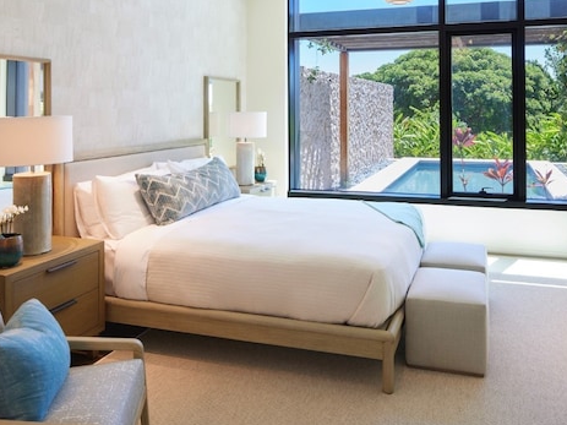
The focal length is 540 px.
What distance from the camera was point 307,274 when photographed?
272 cm

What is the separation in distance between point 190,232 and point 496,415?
75.9 inches

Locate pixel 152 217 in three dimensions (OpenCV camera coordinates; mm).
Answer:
(-866, 34, 3651)

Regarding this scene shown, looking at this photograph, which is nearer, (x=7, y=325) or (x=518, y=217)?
(x=7, y=325)

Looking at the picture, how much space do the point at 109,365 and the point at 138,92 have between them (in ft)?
8.70

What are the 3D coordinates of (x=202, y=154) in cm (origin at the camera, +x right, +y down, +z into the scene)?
(-74, -53, 506)

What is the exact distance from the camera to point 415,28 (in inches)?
212

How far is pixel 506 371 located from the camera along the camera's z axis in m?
2.71

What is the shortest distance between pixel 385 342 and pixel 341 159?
141 inches

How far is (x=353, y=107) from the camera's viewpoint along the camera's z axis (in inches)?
228

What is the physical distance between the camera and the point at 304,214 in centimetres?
377

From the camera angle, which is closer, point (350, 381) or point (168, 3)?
point (350, 381)

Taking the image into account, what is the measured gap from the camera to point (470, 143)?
5.30 metres

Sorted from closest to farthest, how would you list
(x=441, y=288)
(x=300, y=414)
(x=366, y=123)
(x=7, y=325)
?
(x=7, y=325), (x=300, y=414), (x=441, y=288), (x=366, y=123)

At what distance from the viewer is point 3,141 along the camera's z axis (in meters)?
2.64

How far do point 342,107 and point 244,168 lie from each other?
4.44 feet

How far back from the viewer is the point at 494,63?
511 cm

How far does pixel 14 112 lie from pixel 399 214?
97.1 inches

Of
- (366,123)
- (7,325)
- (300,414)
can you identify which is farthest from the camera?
(366,123)

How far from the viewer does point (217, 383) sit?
2.73 m

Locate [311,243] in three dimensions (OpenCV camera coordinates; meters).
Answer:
(0.16, 0.17, 2.95)

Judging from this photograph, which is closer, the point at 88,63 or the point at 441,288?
the point at 441,288

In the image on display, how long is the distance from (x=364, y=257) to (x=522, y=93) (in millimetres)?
3264
